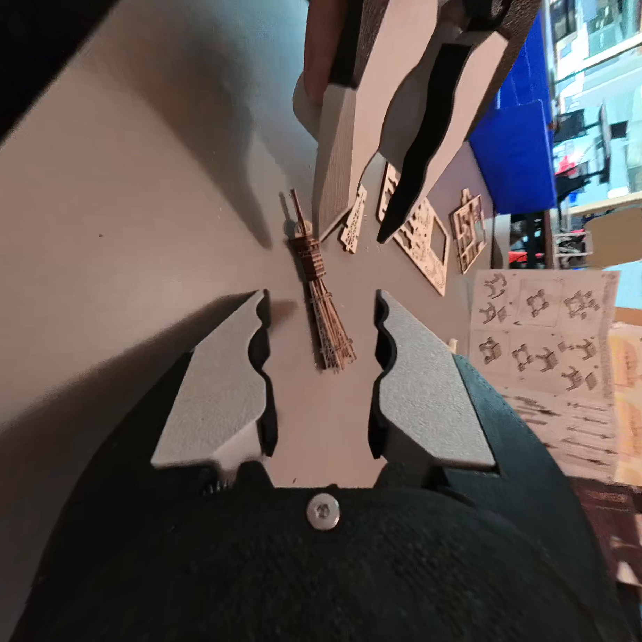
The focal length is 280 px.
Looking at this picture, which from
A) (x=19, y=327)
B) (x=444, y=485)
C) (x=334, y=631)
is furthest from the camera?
(x=19, y=327)

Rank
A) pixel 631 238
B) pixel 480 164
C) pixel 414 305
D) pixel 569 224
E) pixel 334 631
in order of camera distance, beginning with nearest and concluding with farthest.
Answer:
pixel 334 631 → pixel 414 305 → pixel 480 164 → pixel 631 238 → pixel 569 224

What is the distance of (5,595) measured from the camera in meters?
0.09

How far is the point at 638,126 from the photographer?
4.42 m

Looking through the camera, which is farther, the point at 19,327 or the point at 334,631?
the point at 19,327

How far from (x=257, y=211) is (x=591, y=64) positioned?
6560mm

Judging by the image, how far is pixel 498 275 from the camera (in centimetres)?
41.5

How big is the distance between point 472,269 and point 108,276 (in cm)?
50.1

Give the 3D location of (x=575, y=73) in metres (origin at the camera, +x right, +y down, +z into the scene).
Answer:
(3.628, -3.523, 3.890)

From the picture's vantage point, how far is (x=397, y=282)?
0.27m

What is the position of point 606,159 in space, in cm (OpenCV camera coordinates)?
(394.4, -224.0, 379.3)

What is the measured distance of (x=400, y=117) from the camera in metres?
0.15

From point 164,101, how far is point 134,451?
0.14 metres

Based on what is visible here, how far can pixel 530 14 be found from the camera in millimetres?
119

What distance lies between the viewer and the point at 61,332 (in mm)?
95

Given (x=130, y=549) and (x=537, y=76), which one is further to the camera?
(x=537, y=76)

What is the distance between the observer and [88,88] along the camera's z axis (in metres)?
0.10

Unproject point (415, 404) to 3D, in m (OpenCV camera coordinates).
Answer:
(0.025, 0.022, 0.074)

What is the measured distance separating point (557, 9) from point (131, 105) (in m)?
5.82

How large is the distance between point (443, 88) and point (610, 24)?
700.1 centimetres

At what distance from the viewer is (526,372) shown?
1.282 feet

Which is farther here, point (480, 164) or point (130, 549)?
point (480, 164)

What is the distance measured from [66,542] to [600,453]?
489 millimetres
